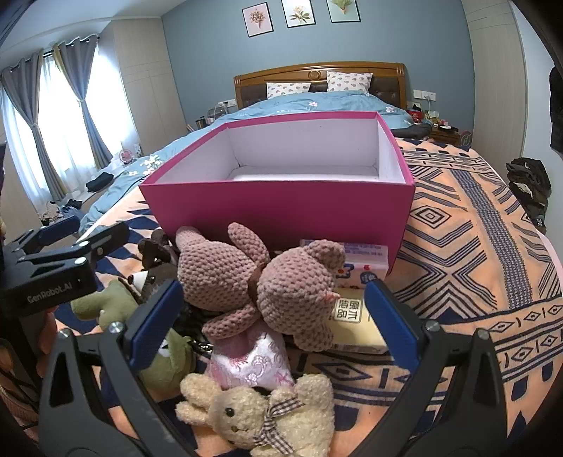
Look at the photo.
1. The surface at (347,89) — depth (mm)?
approx. 1533 millimeters
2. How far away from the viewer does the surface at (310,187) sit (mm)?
approx. 154 millimeters
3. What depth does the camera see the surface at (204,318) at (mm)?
approx. 183 millimeters
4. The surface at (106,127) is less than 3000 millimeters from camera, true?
yep
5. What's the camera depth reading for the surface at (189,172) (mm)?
approx. 322 millimeters
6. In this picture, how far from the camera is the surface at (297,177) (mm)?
approx. 374 millimeters
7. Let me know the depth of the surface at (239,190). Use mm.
approx. 173 millimeters
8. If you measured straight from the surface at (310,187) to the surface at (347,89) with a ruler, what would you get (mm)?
approx. 1863 millimeters
